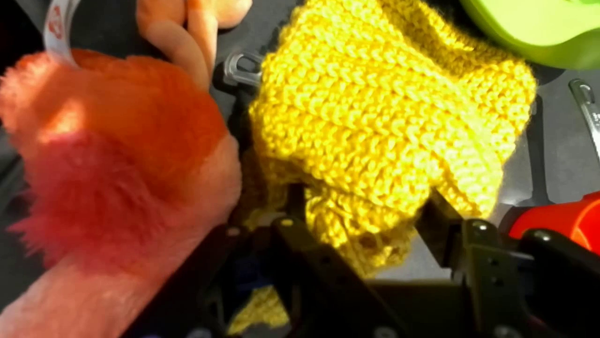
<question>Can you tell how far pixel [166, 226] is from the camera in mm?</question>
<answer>Around 130 millimetres</answer>
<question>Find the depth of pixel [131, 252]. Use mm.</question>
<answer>Around 126 millimetres</answer>
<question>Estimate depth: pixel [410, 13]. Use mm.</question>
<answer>Around 204 millimetres</answer>
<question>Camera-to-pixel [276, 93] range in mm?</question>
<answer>Around 156 millimetres</answer>
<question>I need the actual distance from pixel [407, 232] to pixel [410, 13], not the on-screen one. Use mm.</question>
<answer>Around 133 millimetres</answer>
